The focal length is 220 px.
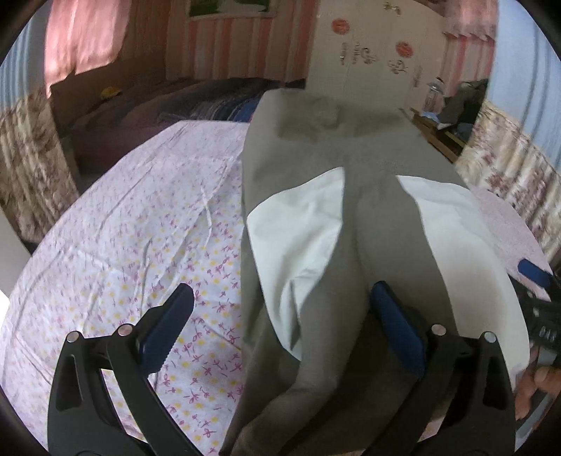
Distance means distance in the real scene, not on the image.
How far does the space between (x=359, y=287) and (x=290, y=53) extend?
3.121 metres

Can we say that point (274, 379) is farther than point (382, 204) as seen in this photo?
No

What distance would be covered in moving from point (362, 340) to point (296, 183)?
0.353 ft

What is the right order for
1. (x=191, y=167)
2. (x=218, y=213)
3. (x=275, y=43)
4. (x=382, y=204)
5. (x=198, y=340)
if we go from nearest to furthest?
(x=198, y=340) < (x=382, y=204) < (x=218, y=213) < (x=191, y=167) < (x=275, y=43)

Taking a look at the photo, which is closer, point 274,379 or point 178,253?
point 274,379

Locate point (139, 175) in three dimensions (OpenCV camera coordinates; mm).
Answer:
(-187, -65, 237)

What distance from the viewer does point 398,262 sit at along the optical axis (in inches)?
4.57

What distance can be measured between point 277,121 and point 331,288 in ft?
0.461

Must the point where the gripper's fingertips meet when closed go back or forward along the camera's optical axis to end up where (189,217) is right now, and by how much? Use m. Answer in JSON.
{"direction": "forward", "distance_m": 0.064}

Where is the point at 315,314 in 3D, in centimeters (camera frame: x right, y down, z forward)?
(1.6, 4.1, 9.2)

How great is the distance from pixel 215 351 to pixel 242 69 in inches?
127.86

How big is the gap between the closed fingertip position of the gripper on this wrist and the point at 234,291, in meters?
0.039

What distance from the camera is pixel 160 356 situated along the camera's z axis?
63 mm

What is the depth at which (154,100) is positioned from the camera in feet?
4.352

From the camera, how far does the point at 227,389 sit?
3.81 inches

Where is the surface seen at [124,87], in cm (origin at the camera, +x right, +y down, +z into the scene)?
(-190.7, -167.5, 171.5)

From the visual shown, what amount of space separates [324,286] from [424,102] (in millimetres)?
2862

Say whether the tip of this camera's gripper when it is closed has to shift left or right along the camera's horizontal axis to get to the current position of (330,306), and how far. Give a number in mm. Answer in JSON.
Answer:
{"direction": "right", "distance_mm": 24}

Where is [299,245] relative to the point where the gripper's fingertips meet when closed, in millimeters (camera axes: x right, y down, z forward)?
(11, -24, -14)

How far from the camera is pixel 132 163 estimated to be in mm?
262

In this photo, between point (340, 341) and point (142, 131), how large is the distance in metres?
1.538

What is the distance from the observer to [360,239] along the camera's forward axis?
12.7 centimetres

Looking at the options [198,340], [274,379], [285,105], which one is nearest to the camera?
[274,379]

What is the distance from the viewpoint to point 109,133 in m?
1.099

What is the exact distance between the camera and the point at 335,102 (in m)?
0.204

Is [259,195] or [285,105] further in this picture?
[285,105]

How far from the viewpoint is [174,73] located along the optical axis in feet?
7.909
